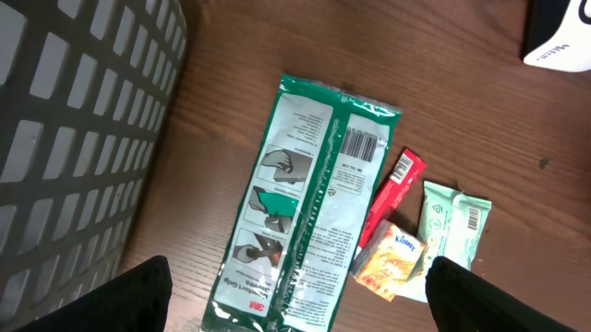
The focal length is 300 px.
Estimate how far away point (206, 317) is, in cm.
32.7
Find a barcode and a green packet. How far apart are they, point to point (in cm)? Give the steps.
Barcode: pixel (360, 143), depth ≈ 32.8 cm
Green packet: pixel (278, 289), depth ≈ 31.9 cm
Gap in the image plane ≈ 18.0 cm
Depth gap = 32.8 − 31.9 = 0.9 cm
Straight-line distance = √(gap in the image plane² + depth gap²) = √(18.0² + 0.9²) = 18.0 cm
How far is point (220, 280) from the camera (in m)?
0.324
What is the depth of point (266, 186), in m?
0.321
